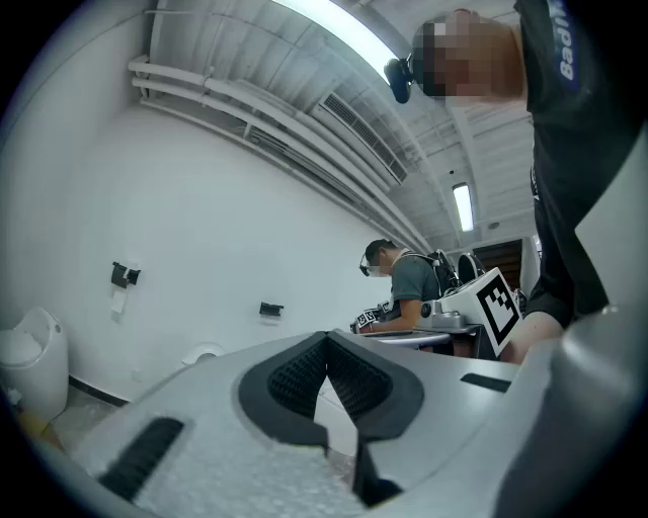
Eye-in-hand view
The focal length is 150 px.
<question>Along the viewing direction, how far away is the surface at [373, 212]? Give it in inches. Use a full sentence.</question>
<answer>The estimated depth of the surface at [373, 212] from the camera is 93.0in.</answer>
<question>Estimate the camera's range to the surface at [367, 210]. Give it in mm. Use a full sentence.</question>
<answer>The z-distance from the camera to the surface at [367, 210] is 2271mm.</answer>
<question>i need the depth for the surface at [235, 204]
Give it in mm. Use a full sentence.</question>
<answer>The surface at [235, 204] has a depth from the camera of 1163mm.</answer>
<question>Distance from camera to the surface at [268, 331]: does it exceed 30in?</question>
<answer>yes</answer>
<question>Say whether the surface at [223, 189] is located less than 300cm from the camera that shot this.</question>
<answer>yes</answer>
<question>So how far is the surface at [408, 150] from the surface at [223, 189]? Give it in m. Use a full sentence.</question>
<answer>A straight line from the surface at [408, 150] to the surface at [223, 189] would be 1.974m long.</answer>
